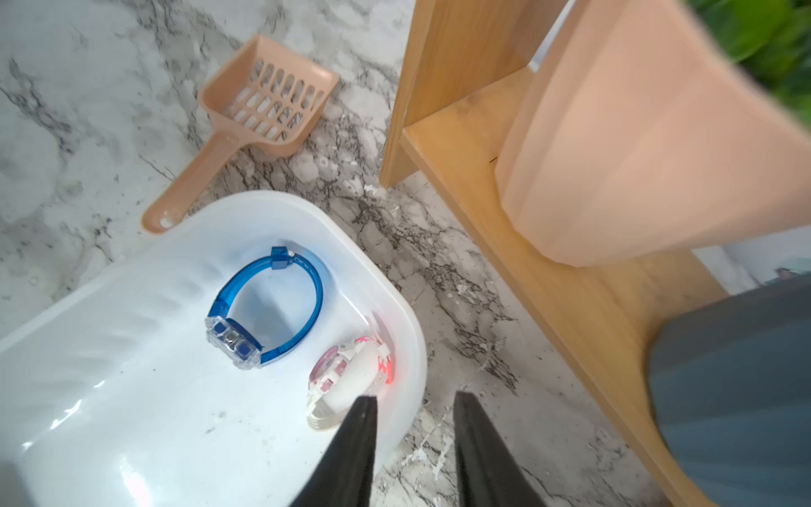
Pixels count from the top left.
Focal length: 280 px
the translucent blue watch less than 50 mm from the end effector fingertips no
